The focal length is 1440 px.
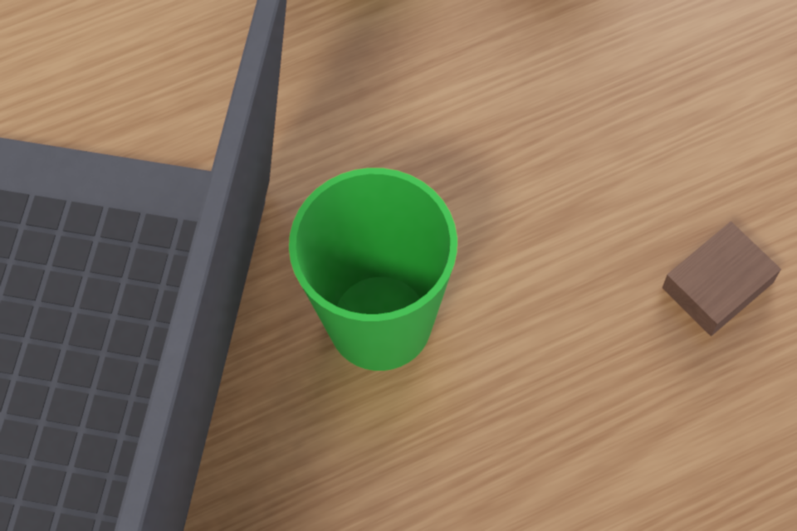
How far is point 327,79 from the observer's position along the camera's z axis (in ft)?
2.464

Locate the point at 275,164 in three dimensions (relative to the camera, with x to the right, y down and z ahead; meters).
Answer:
(-0.063, -0.051, 0.731)

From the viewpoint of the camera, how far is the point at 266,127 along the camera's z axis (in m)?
0.607

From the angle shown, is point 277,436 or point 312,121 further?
point 312,121

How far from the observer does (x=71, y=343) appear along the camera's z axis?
26.81 inches

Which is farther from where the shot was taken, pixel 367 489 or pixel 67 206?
pixel 67 206

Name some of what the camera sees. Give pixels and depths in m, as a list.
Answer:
- cup (374, 263): 0.690 m

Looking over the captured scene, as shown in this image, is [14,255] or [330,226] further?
[14,255]

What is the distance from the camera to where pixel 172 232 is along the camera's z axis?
0.703 metres

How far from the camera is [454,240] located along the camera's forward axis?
61.1cm

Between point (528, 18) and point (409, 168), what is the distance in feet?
0.356

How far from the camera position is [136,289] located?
27.22 inches

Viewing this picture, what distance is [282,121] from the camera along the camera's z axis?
29.19 inches

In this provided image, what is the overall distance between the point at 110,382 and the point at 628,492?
0.246 m

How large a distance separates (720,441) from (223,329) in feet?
0.773

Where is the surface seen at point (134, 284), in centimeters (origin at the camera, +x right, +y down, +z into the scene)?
(-12.7, 0.9, 69.4)

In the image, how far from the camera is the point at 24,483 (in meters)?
0.655

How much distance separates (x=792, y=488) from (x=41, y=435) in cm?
34.6
